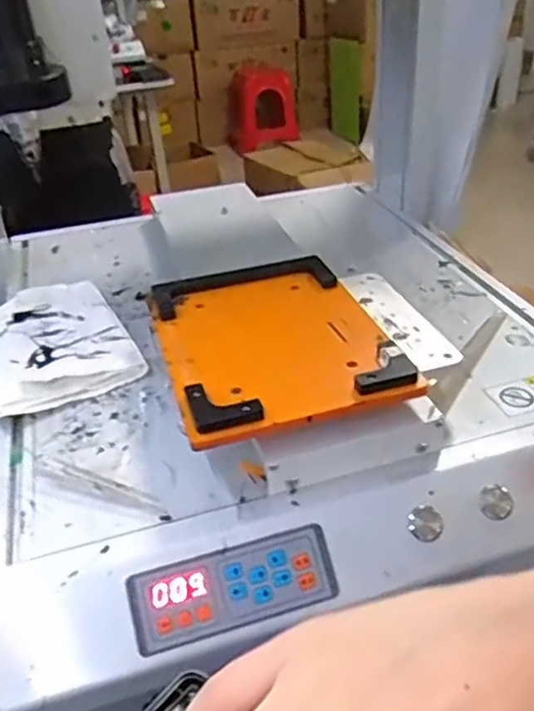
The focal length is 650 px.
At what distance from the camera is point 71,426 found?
0.47 m

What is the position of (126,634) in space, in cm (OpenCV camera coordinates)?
(-7.7, 15.3, 35.6)

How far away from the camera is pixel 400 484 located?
41.1 centimetres

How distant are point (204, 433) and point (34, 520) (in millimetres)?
121

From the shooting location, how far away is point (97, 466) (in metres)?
0.43

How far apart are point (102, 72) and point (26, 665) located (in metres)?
0.44

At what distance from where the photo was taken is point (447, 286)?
62.1cm

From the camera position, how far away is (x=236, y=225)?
2.372ft

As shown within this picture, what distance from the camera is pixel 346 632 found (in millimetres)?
206

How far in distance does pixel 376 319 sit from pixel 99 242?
41.2cm

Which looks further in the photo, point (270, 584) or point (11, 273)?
point (11, 273)

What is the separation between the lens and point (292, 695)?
19.1 centimetres

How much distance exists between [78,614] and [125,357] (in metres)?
0.22

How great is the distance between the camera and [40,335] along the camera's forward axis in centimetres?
55.9

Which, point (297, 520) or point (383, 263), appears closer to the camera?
point (297, 520)

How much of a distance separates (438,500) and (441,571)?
4.2 centimetres

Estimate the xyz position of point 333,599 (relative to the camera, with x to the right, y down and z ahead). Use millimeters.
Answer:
(39, 142, 375)

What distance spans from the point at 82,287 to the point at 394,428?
36.6 cm

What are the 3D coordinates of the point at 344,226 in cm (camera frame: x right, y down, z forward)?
(9.3, -15.5, 77.5)

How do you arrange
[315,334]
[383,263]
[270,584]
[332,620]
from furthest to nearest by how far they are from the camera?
[383,263] → [315,334] → [270,584] → [332,620]

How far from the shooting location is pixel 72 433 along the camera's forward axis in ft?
1.54

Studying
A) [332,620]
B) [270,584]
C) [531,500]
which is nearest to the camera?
[332,620]

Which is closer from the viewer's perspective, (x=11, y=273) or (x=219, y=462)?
(x=219, y=462)
